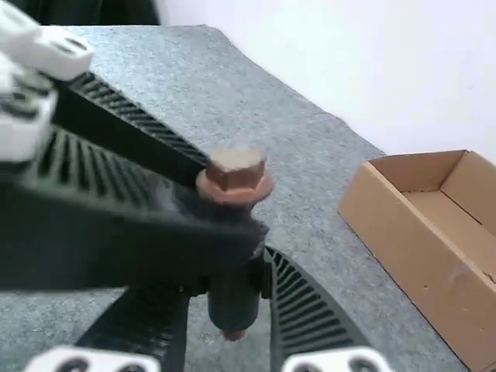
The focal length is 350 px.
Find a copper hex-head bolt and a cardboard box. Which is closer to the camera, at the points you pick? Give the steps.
Copper hex-head bolt: pixel (235, 178), depth ~ 9.1 cm
Cardboard box: pixel (404, 226), depth ~ 30.5 cm
Compare the depths: 9.1 < 30.5
Closer to the camera: copper hex-head bolt
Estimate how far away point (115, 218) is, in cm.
6.4
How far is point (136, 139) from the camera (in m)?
0.097
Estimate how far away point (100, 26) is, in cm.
60.7
